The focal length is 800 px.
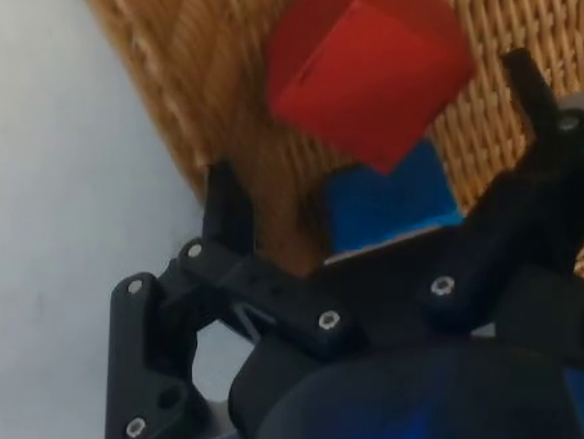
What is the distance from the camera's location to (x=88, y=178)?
35.6 cm

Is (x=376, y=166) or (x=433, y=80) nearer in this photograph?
(x=433, y=80)

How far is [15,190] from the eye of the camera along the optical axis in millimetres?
356

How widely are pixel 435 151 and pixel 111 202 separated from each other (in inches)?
5.77

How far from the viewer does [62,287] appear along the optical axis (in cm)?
39.8

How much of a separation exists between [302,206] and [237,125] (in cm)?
7.0

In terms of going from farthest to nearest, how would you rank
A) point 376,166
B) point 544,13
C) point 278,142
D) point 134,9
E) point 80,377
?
point 80,377 > point 278,142 > point 544,13 > point 376,166 > point 134,9

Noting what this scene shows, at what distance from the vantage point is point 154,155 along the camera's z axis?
0.352 metres

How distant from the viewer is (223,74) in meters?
0.288

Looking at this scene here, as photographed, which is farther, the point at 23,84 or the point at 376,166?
the point at 23,84

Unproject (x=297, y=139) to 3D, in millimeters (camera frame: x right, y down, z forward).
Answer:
(2, -33, 337)

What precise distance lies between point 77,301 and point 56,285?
1.5 cm

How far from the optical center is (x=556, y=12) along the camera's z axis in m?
0.306

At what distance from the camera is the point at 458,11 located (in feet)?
0.997

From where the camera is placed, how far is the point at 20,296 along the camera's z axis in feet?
1.311

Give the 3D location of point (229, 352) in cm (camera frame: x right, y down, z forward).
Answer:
(-3.4, 7.3, 44.4)

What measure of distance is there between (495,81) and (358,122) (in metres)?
0.084

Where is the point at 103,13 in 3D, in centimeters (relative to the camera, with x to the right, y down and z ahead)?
(-5.5, -6.0, 23.5)

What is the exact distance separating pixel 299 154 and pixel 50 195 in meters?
0.115

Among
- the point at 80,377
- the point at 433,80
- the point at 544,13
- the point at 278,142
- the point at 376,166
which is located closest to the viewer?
the point at 433,80

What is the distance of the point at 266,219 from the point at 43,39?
4.37 inches

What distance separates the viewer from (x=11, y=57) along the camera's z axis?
31.4 cm

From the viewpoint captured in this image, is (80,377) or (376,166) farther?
(80,377)
